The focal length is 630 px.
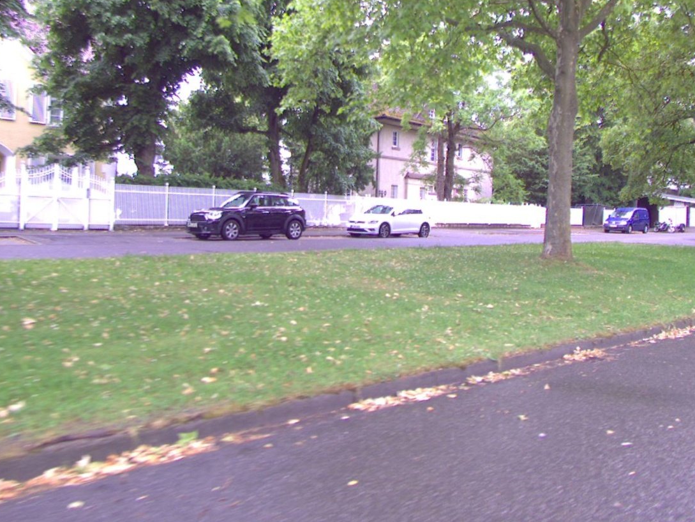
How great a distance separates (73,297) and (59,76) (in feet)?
69.8

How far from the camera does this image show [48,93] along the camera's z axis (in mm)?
26047

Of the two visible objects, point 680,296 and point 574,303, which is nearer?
point 574,303

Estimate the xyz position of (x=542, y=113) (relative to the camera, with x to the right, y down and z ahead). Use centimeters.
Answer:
(632, -460, 2039)

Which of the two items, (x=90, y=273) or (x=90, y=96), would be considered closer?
(x=90, y=273)

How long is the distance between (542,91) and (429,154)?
26.7 meters

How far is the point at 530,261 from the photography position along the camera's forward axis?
46.5ft

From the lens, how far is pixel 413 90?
36.0ft

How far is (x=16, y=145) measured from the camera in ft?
94.0

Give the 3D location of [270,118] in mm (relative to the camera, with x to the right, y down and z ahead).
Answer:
(-3716, -6572, 30058)

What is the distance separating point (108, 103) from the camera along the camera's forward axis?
2649 cm

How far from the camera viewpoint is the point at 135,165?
25.0m

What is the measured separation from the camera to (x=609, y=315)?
9439mm

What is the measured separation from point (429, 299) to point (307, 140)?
2519cm

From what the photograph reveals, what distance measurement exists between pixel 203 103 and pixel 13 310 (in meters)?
23.9

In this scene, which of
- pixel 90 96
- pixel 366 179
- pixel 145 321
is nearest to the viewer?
pixel 145 321

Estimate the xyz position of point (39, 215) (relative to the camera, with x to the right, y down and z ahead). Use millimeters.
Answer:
(-10248, -1462, 20889)

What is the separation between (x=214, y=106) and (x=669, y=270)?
21766 millimetres

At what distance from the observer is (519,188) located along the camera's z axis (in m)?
39.6

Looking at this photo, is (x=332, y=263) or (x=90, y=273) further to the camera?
(x=332, y=263)

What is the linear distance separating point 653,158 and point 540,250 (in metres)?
9.33

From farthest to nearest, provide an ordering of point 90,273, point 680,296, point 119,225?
point 119,225 > point 680,296 > point 90,273

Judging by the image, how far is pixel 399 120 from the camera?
43.0 metres
